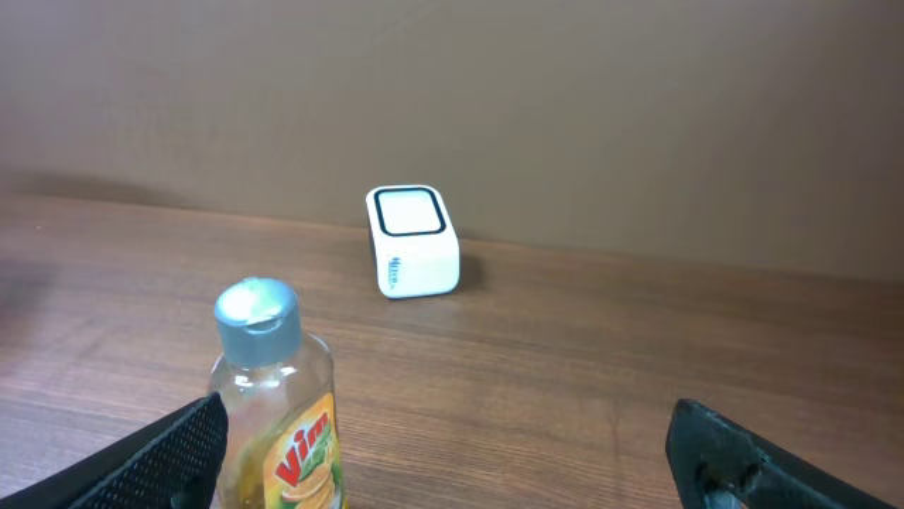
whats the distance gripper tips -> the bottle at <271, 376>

0.116 metres away.

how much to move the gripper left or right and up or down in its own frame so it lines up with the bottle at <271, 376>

It's 0.072 metres left and 0.052 metres down in the gripper's frame.

